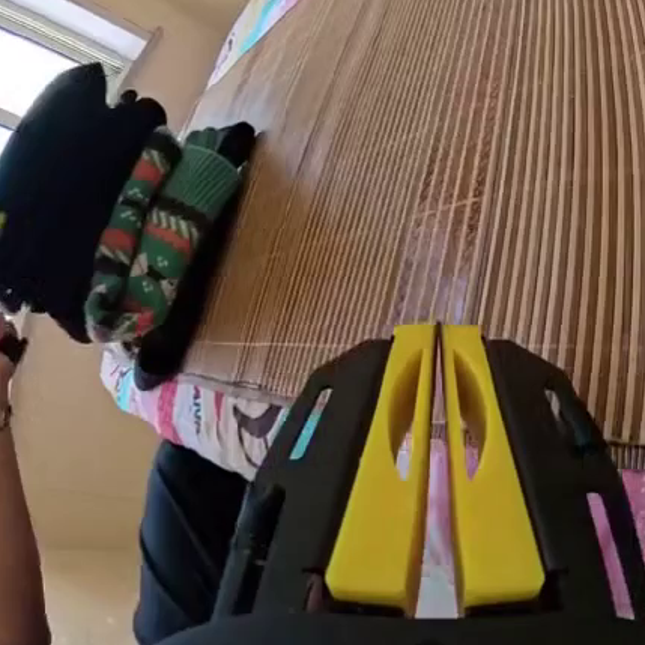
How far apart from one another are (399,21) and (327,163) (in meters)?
0.202

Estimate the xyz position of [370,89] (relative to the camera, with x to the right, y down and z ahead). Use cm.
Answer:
(4.1, -24.9, 41.2)

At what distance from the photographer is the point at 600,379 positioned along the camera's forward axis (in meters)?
0.154

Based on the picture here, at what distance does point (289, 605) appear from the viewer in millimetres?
57

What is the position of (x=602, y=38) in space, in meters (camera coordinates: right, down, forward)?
(0.172, -0.195, 0.199)

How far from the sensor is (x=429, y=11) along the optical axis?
38.1 centimetres

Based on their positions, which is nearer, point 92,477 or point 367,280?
point 367,280

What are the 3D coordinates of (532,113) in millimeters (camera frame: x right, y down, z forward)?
(130, -140, 231)

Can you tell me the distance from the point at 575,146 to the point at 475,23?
0.693ft

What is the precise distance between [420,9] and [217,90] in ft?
2.880

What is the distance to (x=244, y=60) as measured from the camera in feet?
3.255

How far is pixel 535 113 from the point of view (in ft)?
0.748

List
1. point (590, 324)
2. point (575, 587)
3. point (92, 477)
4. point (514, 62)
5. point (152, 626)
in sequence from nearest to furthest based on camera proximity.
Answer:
point (575, 587), point (590, 324), point (514, 62), point (152, 626), point (92, 477)

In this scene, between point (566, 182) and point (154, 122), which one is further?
point (154, 122)

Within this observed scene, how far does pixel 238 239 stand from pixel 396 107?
0.274 m

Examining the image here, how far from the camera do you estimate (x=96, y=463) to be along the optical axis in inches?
62.48

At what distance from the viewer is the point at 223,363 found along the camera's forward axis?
18.43 inches

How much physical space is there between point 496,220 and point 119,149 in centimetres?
54.9

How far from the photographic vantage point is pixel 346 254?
0.343 meters

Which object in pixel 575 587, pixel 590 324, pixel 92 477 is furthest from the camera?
pixel 92 477

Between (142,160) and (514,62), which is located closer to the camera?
(514,62)

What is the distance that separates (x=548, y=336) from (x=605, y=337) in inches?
1.13

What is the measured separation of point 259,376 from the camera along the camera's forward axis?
39.4 cm
